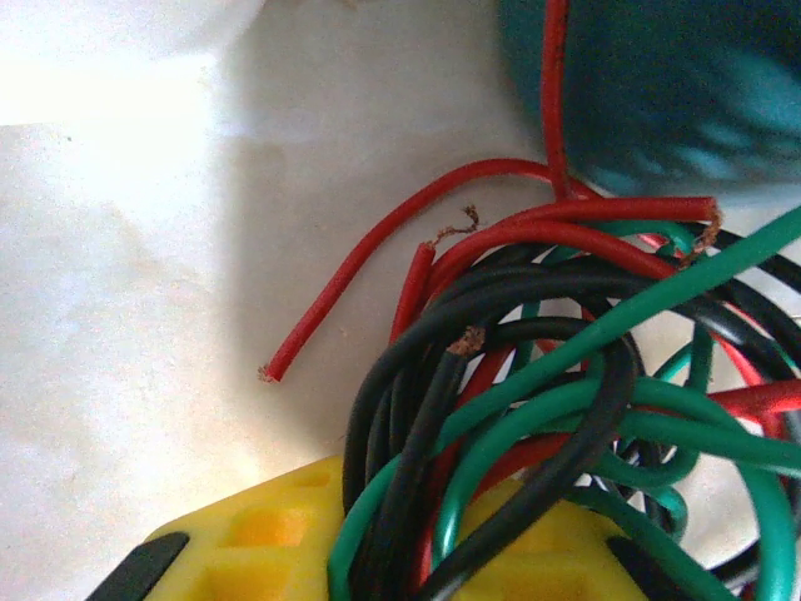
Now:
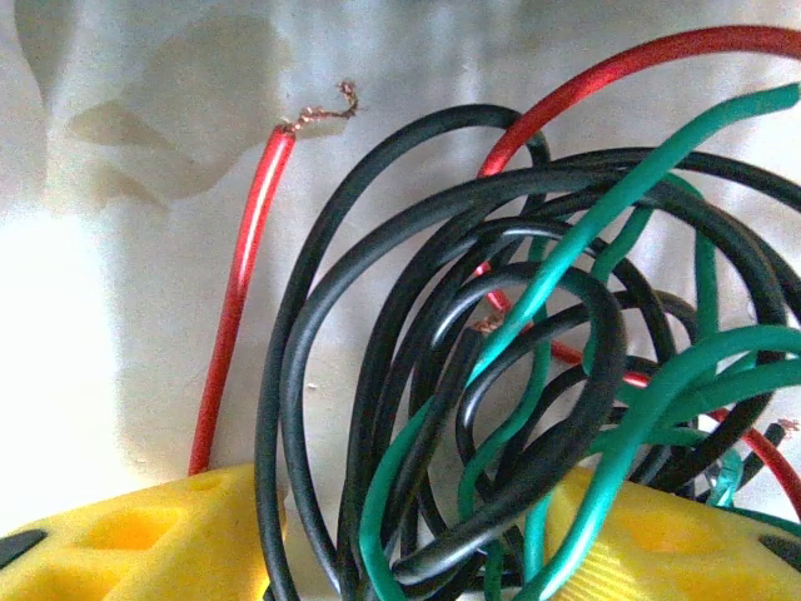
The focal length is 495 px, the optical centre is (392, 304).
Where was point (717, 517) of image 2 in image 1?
on the gripper
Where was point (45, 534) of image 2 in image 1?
on the gripper
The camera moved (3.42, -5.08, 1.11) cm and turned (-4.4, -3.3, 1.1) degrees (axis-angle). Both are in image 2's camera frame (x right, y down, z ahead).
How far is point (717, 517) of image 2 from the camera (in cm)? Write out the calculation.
Match in image 1: it moves with the camera, so can't triangulate
Depth ~ 6.8 cm
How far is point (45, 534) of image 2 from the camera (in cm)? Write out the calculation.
Match in image 1: it moves with the camera, so can't triangulate
Depth ~ 6.4 cm
